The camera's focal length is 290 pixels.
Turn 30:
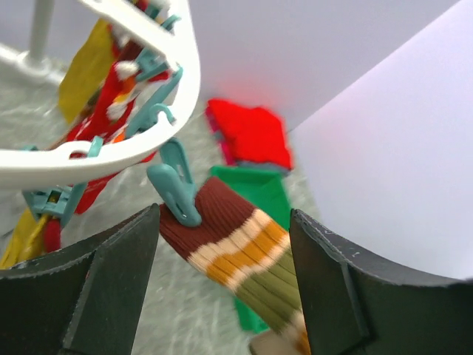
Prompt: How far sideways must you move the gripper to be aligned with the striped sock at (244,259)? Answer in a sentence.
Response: The off-center distance of the striped sock at (244,259) from the gripper centerline is 1 centimeter right.

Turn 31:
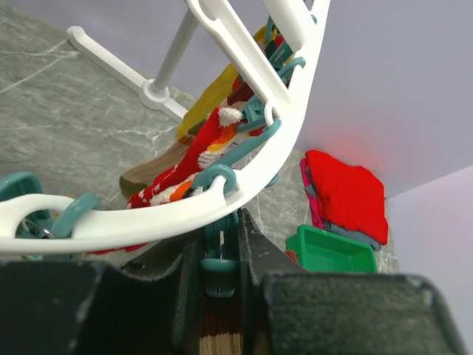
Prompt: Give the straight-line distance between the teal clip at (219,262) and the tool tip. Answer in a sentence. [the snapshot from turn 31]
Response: The distance separating the teal clip at (219,262) from the fingertips is 5 centimeters.

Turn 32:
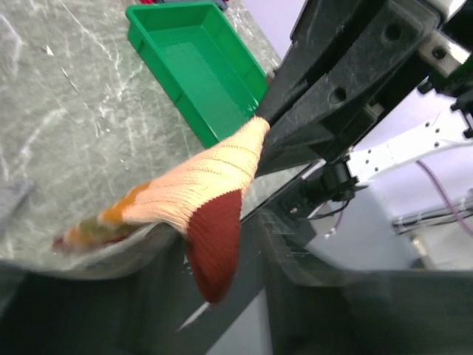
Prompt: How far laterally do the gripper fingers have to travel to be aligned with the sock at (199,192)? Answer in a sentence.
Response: The sideways correction needed to align the end effector with the sock at (199,192) is 1 centimeter left.

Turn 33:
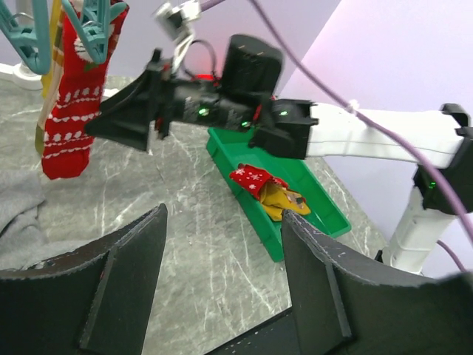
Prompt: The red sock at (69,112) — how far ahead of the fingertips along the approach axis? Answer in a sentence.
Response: Projected onto the approach axis, the distance from the fingertips to the red sock at (69,112) comes to 21 centimeters.

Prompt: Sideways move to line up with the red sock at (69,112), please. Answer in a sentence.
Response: The arm's lateral step to align the jaws with the red sock at (69,112) is 20 centimeters left.

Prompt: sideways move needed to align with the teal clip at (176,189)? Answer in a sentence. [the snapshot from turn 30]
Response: The lateral move that lines the hand up with the teal clip at (176,189) is 3 centimeters left.

